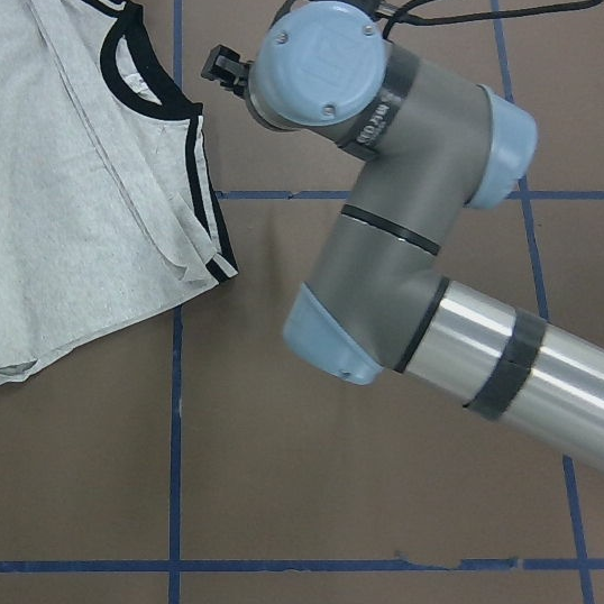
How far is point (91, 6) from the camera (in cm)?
97.9
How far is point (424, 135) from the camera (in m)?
0.52
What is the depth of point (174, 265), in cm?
84.1
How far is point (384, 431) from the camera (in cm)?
80.6
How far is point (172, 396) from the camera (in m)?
0.82
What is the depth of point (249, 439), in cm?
79.9
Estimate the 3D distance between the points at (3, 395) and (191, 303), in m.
0.22
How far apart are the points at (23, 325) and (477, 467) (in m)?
0.49
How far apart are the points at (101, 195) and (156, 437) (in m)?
0.28
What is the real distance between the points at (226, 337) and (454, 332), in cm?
34.8
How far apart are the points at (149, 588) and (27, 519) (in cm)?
13.7
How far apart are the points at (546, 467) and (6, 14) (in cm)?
80.6
